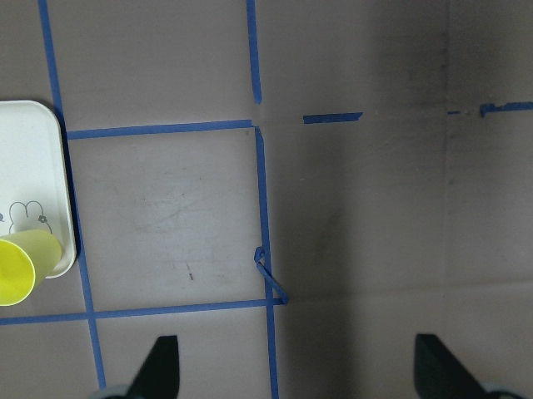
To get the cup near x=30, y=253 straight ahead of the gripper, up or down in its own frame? Down.
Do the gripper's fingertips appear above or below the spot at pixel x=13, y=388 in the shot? Above.
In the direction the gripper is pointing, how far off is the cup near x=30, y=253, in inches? Roughly 10.2 inches.
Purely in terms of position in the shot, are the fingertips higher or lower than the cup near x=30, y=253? Lower.
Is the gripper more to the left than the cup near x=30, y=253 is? no
